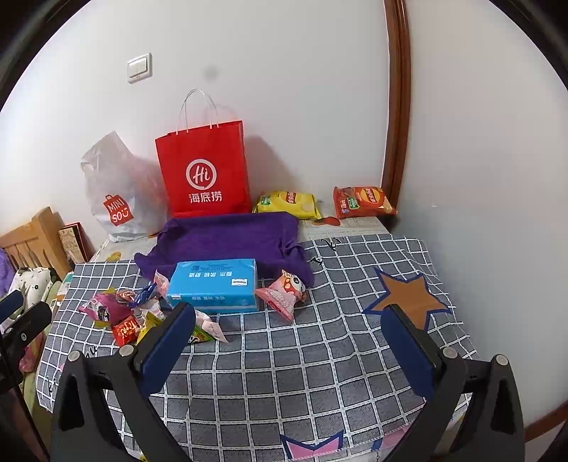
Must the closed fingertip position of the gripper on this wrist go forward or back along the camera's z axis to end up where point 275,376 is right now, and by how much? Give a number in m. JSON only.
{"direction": "forward", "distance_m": 0.136}

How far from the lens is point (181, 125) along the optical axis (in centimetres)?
52.7

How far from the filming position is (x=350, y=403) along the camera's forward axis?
22.5 cm

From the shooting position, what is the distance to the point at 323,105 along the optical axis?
0.55 m

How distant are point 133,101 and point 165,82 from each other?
12.5 centimetres

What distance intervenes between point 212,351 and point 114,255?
17.54 inches

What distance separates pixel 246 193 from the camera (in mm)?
569

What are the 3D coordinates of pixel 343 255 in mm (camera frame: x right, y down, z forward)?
(123, 31, 481)

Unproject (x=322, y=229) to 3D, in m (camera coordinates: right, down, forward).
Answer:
(0.091, -0.032, 0.578)

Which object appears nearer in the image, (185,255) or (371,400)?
(371,400)

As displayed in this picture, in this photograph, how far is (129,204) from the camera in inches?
18.82

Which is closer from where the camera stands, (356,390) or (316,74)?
(356,390)

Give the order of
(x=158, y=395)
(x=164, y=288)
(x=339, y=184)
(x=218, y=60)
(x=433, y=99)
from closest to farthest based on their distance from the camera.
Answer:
(x=158, y=395)
(x=164, y=288)
(x=433, y=99)
(x=218, y=60)
(x=339, y=184)

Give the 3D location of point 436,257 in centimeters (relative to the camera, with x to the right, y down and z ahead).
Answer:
(40.4, 4.2, 50.2)

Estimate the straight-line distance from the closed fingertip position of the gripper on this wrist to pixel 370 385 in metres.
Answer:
0.23

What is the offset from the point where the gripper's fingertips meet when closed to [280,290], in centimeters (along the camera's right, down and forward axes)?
(-1.5, 4.3, 22.9)

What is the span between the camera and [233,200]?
22.07 inches

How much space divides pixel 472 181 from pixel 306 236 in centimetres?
43.3

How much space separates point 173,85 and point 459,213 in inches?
33.04

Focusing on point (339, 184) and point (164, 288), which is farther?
point (339, 184)

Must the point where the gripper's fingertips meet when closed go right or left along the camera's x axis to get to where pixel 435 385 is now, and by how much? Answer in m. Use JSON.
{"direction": "right", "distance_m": 0.051}

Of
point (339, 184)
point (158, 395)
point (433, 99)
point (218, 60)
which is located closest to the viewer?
point (158, 395)

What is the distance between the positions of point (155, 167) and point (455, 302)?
944 mm

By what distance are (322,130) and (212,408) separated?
0.71 m

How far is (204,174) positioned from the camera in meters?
0.51

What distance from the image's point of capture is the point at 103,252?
0.50m

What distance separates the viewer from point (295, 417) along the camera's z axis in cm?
21.9
